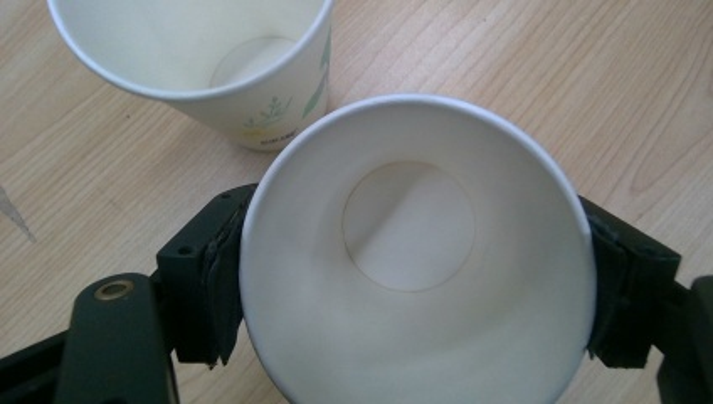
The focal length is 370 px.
Input: Depth of the spot at pixel (311, 199) from the viewer?
Output: 3.8 in
Input: Depth of the spot at pixel (259, 221) from the viewer?
Output: 3.0 in
Input: Depth of the spot at pixel (579, 226) from the viewer?
Output: 2.9 in
Input: Depth of the paper cup at (419, 253) from the viewer?
Output: 5.2 in
